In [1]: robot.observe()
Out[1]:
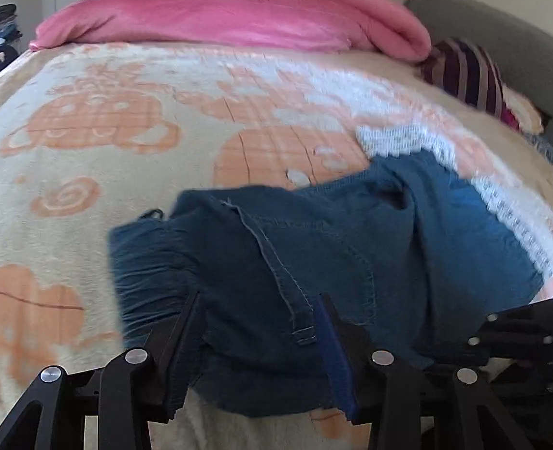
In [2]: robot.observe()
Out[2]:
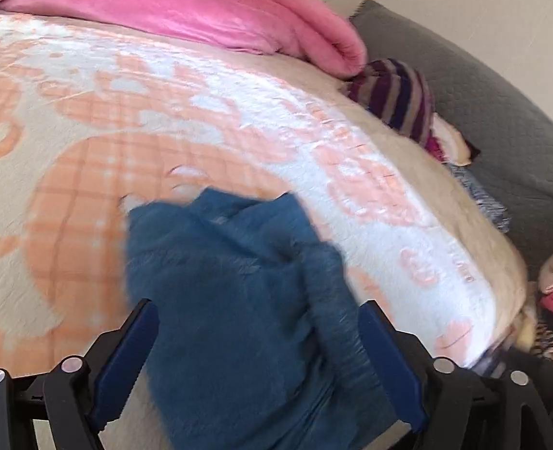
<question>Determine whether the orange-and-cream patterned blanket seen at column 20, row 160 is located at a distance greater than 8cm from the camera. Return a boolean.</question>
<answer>True</answer>
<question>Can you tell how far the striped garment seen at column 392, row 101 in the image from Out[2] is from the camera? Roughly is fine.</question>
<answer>103cm</answer>
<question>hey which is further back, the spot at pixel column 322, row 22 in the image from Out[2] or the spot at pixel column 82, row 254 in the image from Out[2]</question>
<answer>The spot at pixel column 322, row 22 in the image from Out[2]</answer>
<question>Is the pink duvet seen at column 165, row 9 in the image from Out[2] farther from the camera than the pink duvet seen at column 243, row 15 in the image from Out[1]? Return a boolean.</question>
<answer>False</answer>
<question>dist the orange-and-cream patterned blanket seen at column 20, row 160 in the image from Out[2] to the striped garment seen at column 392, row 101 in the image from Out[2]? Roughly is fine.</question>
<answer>117cm</answer>
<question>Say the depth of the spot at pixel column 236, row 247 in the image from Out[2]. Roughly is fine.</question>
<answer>20cm</answer>
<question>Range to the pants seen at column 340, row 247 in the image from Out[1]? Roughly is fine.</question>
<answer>22cm</answer>
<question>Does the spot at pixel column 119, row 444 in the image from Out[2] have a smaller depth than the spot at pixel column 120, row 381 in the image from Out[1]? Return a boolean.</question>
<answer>False</answer>
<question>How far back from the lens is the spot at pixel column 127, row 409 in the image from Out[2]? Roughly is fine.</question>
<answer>13cm</answer>
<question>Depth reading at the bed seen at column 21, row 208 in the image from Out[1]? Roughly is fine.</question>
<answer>20cm</answer>
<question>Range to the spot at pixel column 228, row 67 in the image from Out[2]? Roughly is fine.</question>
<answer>60cm</answer>
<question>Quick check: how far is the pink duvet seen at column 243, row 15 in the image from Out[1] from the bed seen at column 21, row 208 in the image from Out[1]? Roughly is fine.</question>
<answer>80cm</answer>
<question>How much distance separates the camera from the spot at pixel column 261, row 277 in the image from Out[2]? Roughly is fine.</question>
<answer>18cm</answer>
